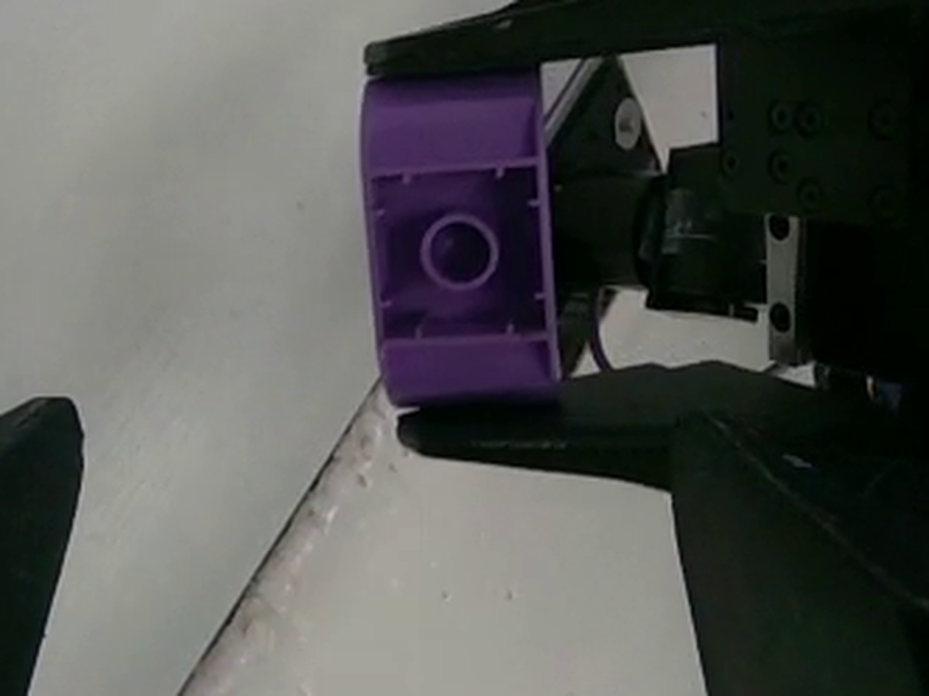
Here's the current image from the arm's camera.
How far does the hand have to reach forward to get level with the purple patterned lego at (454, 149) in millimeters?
Roughly 54 mm
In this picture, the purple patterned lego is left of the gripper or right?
Right
